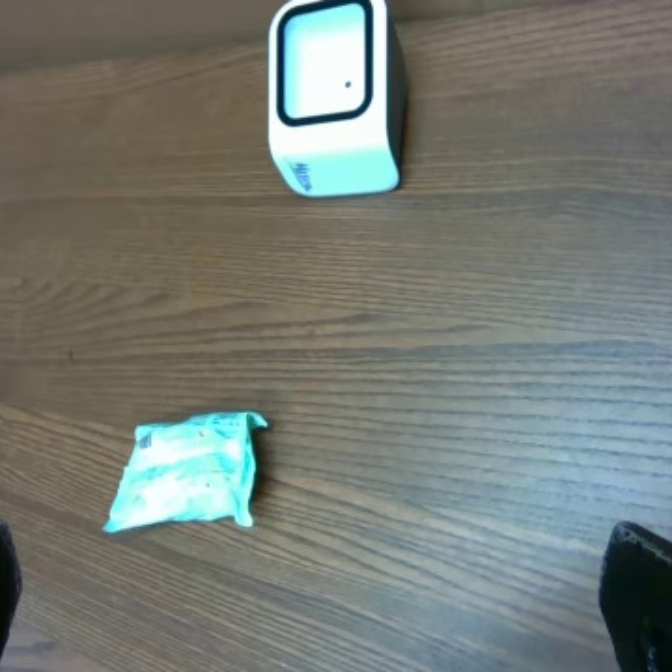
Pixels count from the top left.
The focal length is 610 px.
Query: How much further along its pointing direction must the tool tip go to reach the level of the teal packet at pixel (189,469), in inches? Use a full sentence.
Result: The fingertips would draw level with the teal packet at pixel (189,469) after a forward move of 10.6 inches.
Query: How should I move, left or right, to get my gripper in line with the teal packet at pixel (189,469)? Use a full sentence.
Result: Aligning the TCP with the teal packet at pixel (189,469) requires a shift to the left.
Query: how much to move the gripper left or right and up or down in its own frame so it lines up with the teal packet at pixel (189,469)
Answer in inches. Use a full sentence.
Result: The sideways and vertical offset from the gripper's axis to the teal packet at pixel (189,469) is 3.3 inches left and 7.4 inches down.
